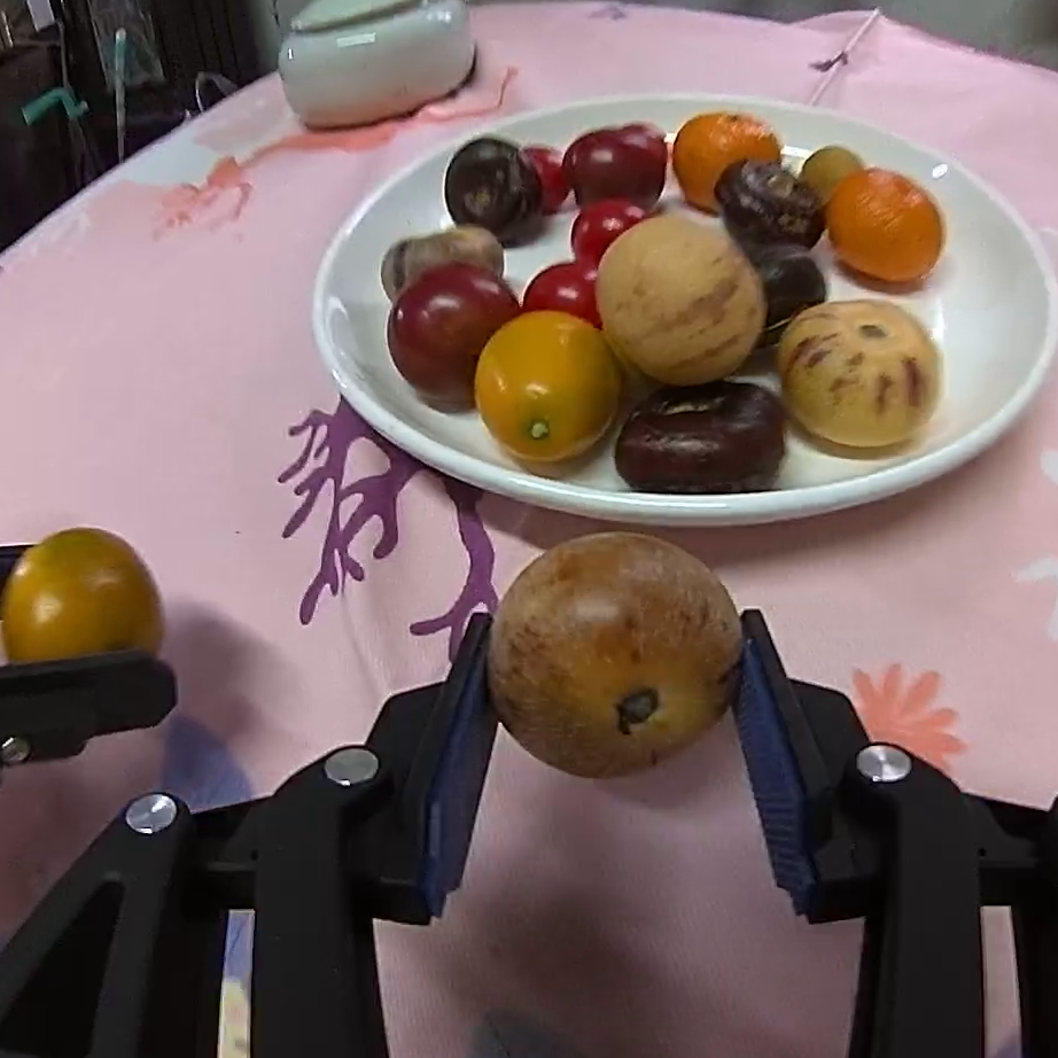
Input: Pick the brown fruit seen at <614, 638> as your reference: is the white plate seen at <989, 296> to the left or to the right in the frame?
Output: right
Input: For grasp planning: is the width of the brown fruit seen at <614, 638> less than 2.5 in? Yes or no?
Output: yes
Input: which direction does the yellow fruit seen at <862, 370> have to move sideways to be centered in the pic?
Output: left
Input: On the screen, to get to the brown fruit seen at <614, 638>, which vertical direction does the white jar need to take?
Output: down
